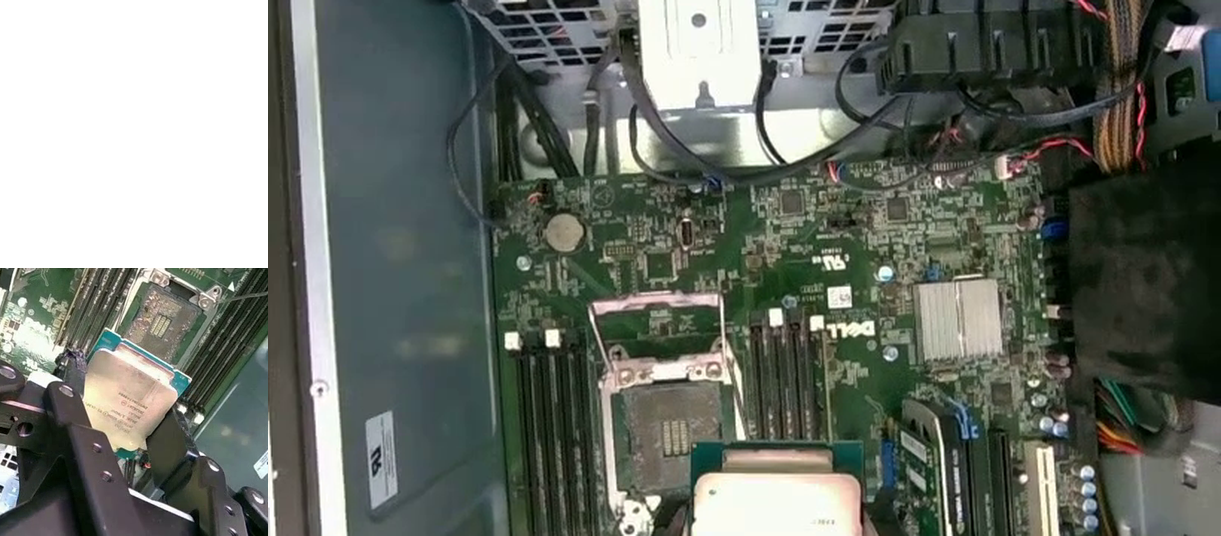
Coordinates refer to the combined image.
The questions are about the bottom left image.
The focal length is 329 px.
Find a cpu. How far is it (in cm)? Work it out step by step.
Location: (127, 404)
Edge pixels: (85, 371), (162, 419)
Span in pixels = sqrt((162 - 85)^2 + (419 - 371)^2) = 91 px
True span: about 4.2 cm
Depth = focal length * true span / span in pixels = 329 * 4.2 / 91 = 15.2 cm
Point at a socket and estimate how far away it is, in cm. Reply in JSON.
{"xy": [174, 308], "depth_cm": 28.8}
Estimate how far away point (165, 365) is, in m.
0.148
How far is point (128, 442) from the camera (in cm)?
16.2
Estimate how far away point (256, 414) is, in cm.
27.0
